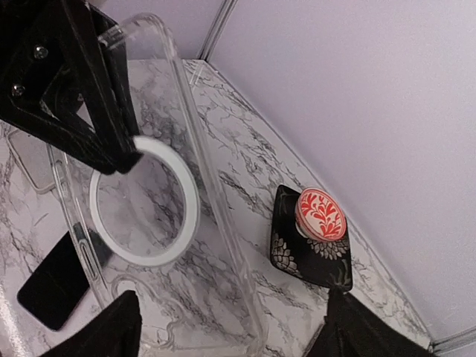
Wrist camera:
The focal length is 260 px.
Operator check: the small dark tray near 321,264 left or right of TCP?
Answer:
right
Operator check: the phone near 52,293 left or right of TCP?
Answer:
left
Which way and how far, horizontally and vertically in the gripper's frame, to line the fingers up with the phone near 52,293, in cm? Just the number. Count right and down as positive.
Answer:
(-21.8, 14.2)
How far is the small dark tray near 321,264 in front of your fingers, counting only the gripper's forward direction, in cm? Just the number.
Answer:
26.9
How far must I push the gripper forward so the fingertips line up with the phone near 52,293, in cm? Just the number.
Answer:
8.9
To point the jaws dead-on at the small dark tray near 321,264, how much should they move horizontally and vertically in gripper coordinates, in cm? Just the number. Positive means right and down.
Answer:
(17.1, 26.0)
